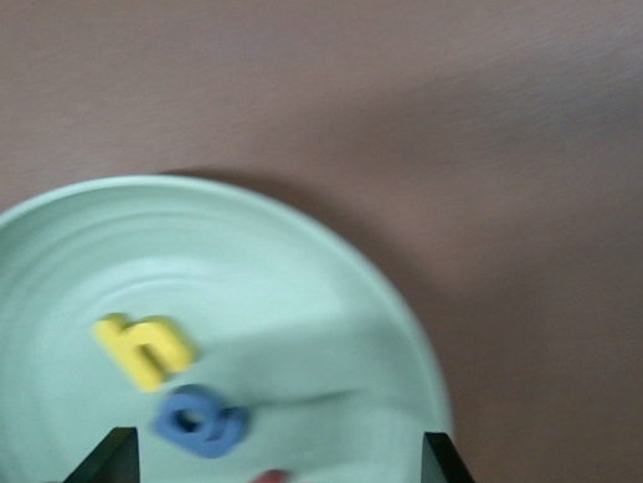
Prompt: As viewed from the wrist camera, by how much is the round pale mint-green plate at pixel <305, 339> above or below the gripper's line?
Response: That's 3.6 centimetres up, gripper frame.

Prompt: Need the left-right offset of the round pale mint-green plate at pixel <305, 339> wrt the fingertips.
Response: Just about 0.8 centimetres right.

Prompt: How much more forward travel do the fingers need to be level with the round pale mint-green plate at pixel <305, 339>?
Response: It's 2.0 centimetres.

